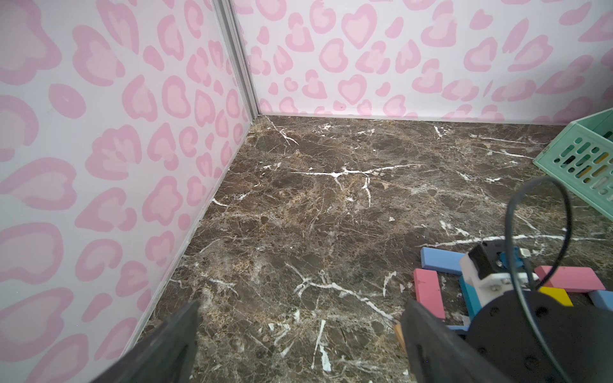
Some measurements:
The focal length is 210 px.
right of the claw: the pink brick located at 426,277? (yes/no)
yes
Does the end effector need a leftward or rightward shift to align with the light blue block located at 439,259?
For the light blue block located at 439,259, it's right.
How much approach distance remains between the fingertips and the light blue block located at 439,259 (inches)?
About 7.2 inches, forward only.
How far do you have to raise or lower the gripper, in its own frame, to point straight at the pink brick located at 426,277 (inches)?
The TCP, moving up or down in the tool frame to center on the pink brick located at 426,277, needs to go 6.2 inches down.
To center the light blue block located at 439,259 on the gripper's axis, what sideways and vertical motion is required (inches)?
In the tool frame, pointing the fingers straight at the light blue block located at 439,259 calls for a shift of 8.4 inches to the right and 5.7 inches down.
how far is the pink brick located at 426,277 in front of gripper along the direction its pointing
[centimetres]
That'd be 16.3 centimetres.
